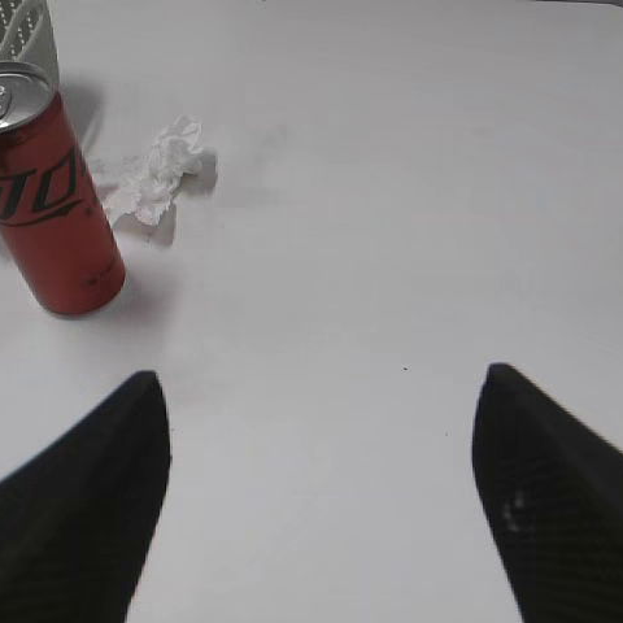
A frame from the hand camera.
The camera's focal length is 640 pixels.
In the end effector's own frame, reaching the basket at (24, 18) takes a move of 20.3 centimetres to the left, 5.9 centimetres up and 39.5 centimetres forward.
